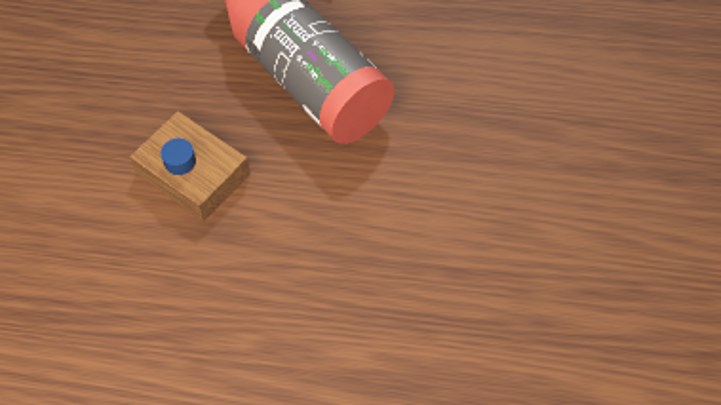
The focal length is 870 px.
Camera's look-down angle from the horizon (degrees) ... 58°
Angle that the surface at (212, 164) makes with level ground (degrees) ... 0°
